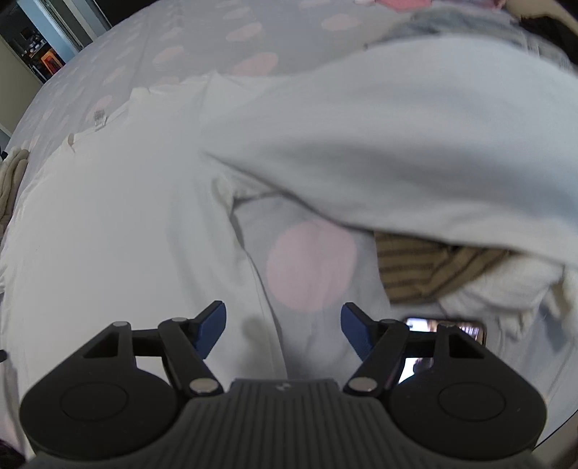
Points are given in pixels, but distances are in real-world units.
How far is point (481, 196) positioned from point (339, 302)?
12.7cm

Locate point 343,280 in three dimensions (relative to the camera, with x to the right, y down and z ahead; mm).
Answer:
(43, 25, 202)

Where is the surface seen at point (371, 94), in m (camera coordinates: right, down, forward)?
(0.059, -0.106, 0.162)

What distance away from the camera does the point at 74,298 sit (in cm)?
24.5

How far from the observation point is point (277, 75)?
30.5 centimetres

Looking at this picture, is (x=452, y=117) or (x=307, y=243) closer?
(x=452, y=117)

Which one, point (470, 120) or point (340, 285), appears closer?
point (470, 120)

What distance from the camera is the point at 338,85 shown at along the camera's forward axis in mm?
188

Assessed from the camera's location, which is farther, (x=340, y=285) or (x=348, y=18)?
(x=348, y=18)

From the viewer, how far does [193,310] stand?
20.9 cm

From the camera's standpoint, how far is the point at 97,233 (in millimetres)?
269

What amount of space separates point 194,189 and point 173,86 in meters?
0.24

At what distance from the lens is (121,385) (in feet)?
0.16

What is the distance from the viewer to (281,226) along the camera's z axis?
0.749 feet

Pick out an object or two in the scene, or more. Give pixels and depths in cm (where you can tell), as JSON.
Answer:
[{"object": "brown striped garment", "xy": [426, 267], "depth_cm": 17.6}, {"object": "shirt", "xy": [108, 235], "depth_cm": 26.3}, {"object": "phone", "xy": [474, 332]}]

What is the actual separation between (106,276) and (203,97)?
9.56 inches

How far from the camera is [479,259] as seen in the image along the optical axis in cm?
15.3

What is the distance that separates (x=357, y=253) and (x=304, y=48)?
31.6 centimetres
